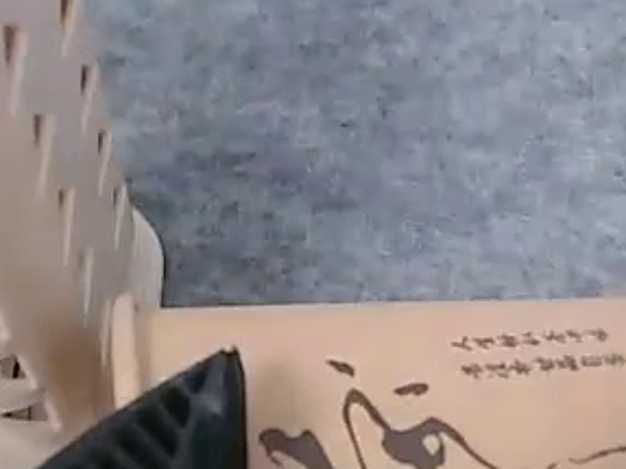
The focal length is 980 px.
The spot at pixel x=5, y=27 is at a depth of 11.8 centimetres.
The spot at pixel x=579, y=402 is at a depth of 13.8 centimetres.
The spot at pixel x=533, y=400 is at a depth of 13.8 centimetres.
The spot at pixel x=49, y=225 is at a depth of 13.9 centimetres.
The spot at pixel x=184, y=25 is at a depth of 25.0 centimetres.
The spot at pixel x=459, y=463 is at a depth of 13.0 centimetres.
